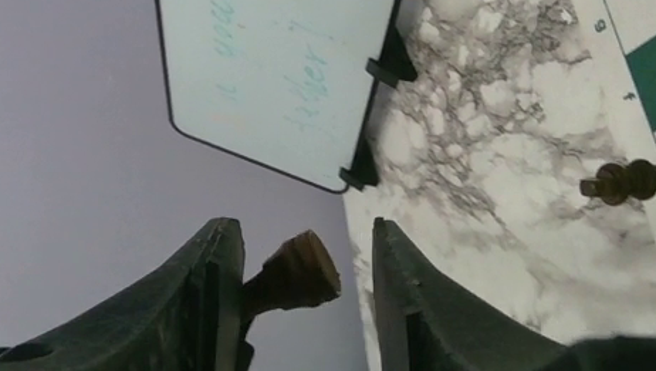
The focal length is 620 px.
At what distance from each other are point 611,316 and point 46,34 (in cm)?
67.6

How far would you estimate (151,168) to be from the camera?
2.479ft

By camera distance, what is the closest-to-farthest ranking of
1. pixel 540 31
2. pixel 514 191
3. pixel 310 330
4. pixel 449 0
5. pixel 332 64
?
pixel 540 31
pixel 514 191
pixel 449 0
pixel 332 64
pixel 310 330

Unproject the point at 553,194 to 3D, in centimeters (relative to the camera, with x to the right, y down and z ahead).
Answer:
(12.7, 0.5, 34.8)

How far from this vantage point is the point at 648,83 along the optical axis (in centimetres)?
26.3

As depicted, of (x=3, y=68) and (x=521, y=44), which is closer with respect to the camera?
(x=521, y=44)

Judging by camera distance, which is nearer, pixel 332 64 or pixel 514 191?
pixel 514 191

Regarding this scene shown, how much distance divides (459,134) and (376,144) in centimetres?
17.3

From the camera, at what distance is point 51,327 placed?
0.73m

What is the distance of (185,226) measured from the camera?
0.77 metres

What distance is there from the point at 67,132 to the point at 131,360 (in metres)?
0.72

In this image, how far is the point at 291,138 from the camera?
0.62 meters

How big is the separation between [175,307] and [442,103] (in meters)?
0.39

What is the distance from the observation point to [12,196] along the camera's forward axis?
0.72 meters

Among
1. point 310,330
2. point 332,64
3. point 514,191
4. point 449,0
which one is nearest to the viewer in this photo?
point 514,191

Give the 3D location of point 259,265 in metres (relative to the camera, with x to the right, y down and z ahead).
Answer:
(-0.087, 0.100, 0.788)

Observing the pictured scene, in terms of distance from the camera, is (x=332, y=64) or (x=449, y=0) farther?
(x=332, y=64)

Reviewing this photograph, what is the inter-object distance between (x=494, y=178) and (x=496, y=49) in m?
0.08

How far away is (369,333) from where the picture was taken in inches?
29.19

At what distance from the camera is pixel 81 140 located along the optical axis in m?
0.74

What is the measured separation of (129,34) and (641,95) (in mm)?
627

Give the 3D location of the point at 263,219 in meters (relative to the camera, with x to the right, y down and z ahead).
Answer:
(-0.082, 0.043, 0.787)

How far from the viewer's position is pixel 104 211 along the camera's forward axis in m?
0.74
